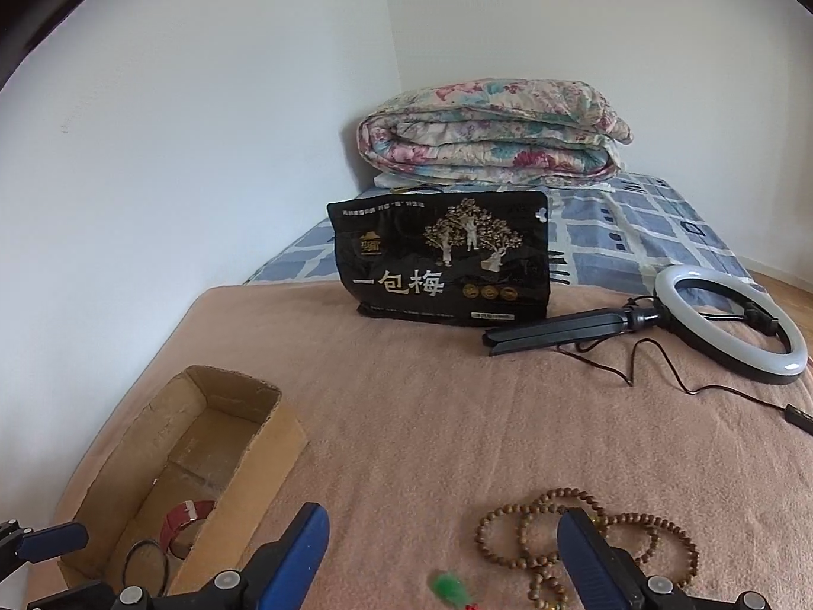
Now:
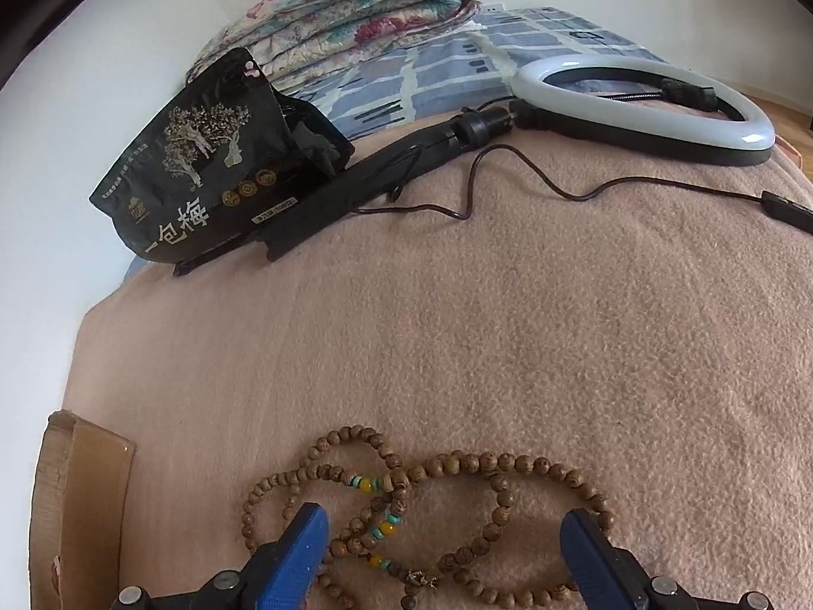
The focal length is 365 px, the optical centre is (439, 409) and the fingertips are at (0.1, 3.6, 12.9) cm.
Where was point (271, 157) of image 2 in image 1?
[521, 282]
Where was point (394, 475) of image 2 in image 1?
[602, 519]
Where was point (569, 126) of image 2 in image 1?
[688, 336]
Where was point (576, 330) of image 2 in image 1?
[685, 468]
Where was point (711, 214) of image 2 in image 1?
[755, 416]
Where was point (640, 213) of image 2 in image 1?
[719, 409]
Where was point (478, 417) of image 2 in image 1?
[639, 499]
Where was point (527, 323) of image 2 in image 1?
[663, 458]
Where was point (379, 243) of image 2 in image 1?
[577, 381]
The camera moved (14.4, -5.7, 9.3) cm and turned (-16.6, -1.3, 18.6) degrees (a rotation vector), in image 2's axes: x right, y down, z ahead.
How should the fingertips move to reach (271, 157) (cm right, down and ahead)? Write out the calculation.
In image 1: (521, 282)
Lens distortion: too large to triangulate
Depth ≈ 18.9 cm
Right of the camera ≈ -11.7 cm
Down from the camera ≈ -17.6 cm
Offset = (right, down, depth) - fingertips = (-11.7, -17.6, 18.9) - (0.1, 3.6, 12.9) = (-11.8, -21.2, 6.0) cm
Between the fingers? no
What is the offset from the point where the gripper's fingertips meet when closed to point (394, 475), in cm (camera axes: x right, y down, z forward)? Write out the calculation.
In image 1: (602, 519)
Lens distortion: too large to triangulate
Depth ≈ 13.8 cm
Right of the camera = (x - centre x) × depth / focal length = (394 - 439) × 13.8 / 365 = -1.7 cm
Down from the camera = (y - centre y) × depth / focal length = (475 - 409) × 13.8 / 365 = 2.5 cm
Offset = (right, down, depth) - fingertips = (-1.7, 2.5, 13.8) - (0.1, 3.6, 12.9) = (-1.8, -1.1, 0.9) cm
Between the fingers? maybe
